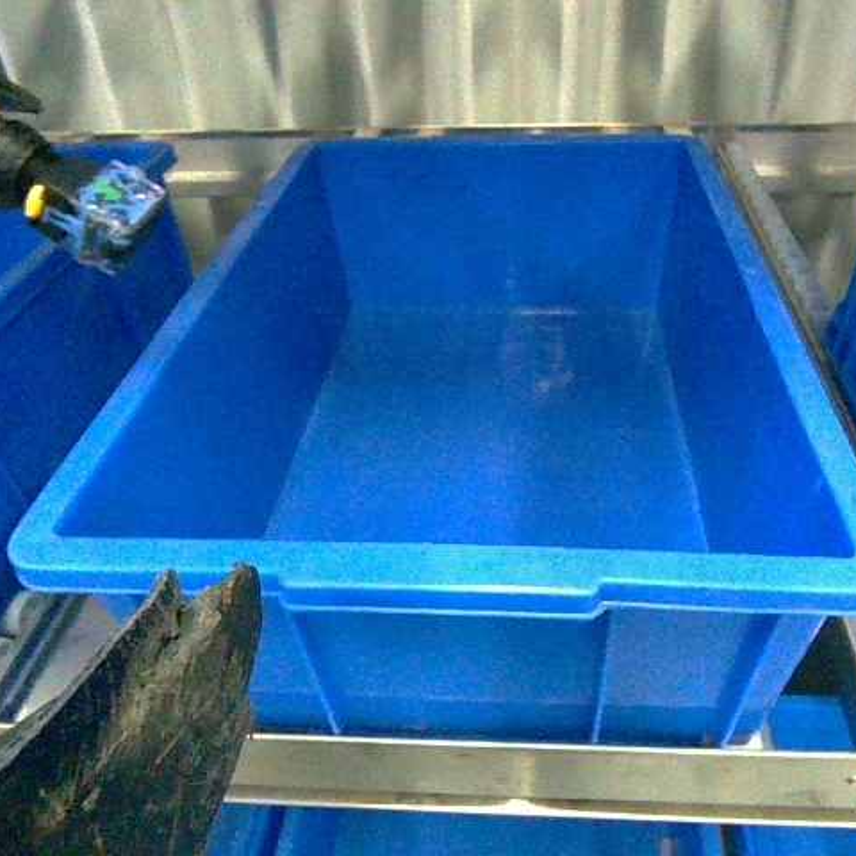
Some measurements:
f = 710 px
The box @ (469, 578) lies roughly one hundred sixty-three millimetres from the fingertips.
